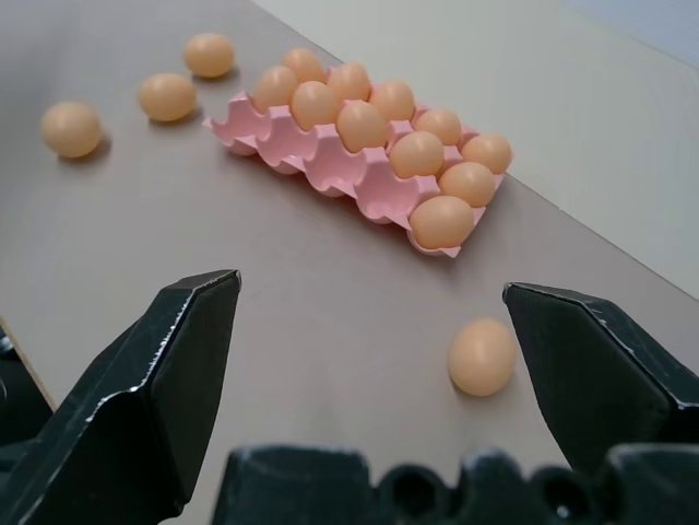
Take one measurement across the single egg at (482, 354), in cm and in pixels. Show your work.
Actual span ≈ 4.6 cm
Endpoints: (482, 317), (482, 396)
Span in pixels = 396 - 317 = 79 px
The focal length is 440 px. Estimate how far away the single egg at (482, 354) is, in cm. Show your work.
Depth = focal length · actual span / span in pixels = 440 · 4.6 / 79 = 25.6 cm
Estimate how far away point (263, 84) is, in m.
0.366
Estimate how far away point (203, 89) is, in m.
0.414
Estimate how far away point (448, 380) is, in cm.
26.0
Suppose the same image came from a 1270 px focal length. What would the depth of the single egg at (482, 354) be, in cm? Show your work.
Depth = focal length · actual span / span in pixels = 1270 · 4.6 / 79 = 73.9 cm
